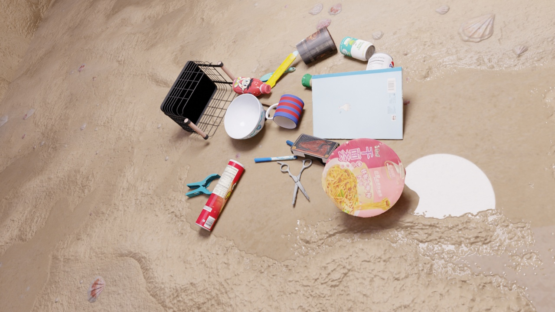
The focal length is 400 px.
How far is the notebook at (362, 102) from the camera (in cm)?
105.7
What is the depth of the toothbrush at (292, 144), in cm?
111.9
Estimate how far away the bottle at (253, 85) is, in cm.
132.6
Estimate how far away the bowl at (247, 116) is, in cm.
123.9
